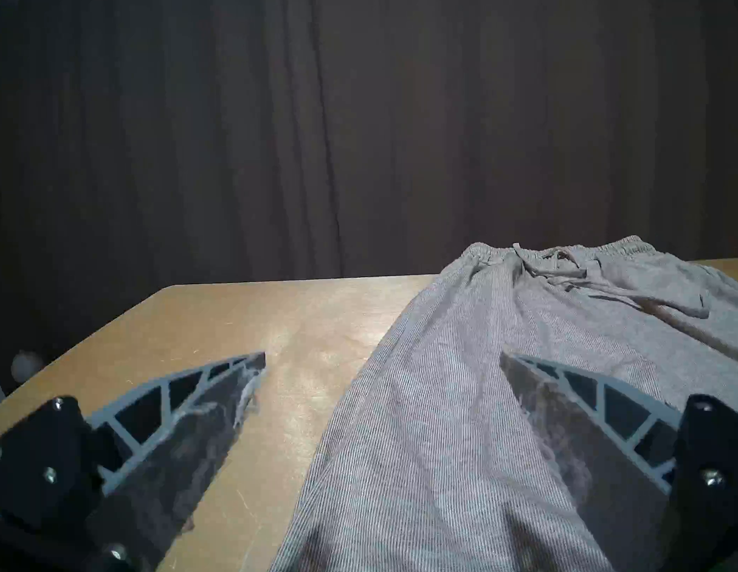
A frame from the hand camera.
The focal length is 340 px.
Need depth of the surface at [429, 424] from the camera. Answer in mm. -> 216mm
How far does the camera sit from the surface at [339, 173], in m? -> 1.060m
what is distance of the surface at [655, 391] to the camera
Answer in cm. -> 19.8cm
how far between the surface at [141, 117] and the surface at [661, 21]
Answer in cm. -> 169.1cm
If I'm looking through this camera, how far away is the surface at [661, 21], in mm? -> 710mm
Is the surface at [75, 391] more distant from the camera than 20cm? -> Yes
